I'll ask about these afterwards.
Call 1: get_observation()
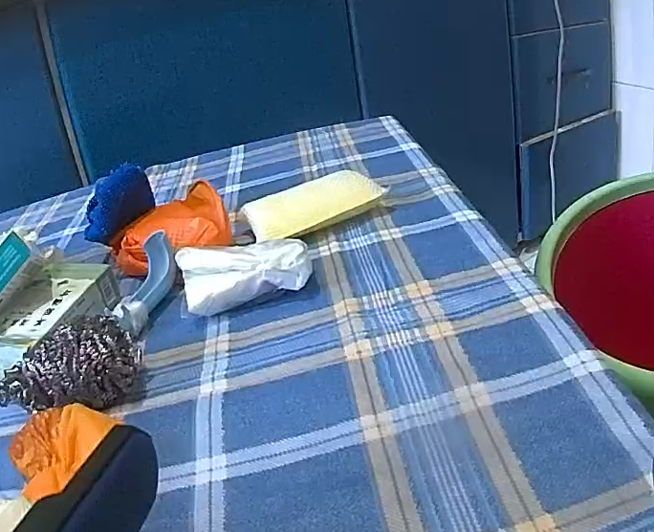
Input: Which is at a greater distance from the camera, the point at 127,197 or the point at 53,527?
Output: the point at 127,197
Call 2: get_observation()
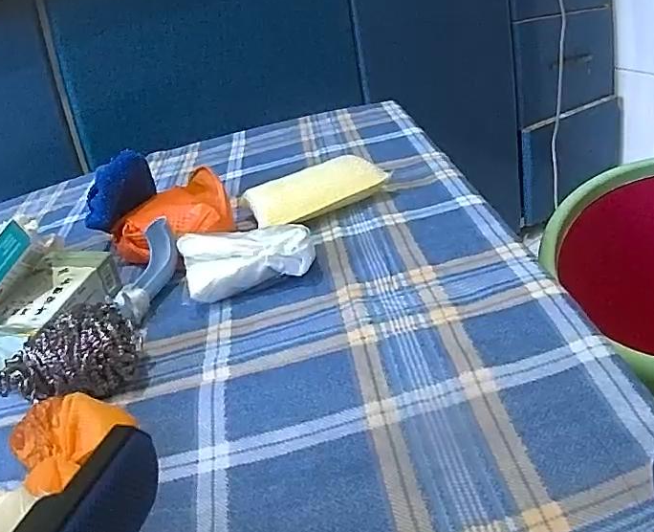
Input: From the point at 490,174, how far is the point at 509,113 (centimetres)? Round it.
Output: 14 cm
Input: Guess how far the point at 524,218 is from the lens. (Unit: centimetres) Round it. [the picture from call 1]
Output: 129 cm
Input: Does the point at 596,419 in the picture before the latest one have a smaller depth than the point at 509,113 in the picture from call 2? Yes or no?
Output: yes
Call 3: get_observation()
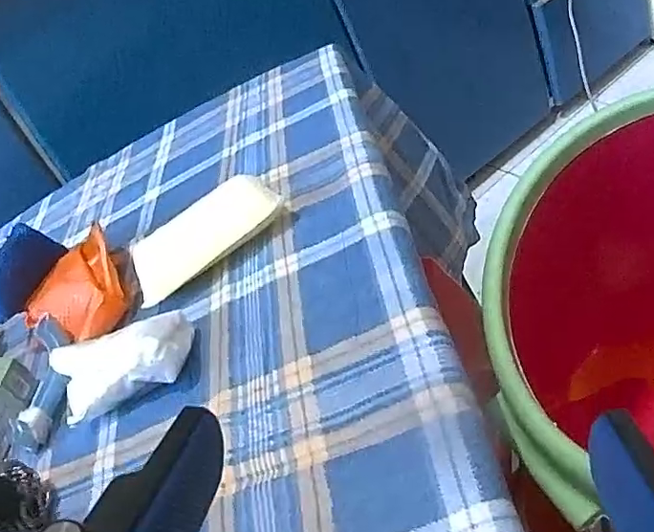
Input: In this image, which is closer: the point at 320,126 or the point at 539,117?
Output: the point at 320,126
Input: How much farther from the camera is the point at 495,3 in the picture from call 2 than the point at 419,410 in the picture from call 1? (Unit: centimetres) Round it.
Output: 81 cm
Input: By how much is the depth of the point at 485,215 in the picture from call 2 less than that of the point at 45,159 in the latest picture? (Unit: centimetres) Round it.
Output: 37 cm
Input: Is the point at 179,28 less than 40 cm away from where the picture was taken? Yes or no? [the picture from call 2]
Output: no
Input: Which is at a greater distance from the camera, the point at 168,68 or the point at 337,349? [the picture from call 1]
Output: the point at 168,68
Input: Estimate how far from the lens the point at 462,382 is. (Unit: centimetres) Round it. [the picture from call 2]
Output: 22 cm
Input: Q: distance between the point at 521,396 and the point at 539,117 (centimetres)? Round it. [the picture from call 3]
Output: 105 cm
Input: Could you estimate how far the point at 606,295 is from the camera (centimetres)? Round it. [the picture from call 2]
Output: 42 cm
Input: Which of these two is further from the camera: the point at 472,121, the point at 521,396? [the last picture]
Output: the point at 472,121
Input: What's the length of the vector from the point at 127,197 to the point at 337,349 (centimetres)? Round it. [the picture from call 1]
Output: 19 cm
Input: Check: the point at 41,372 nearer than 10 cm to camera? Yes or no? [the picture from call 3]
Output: no
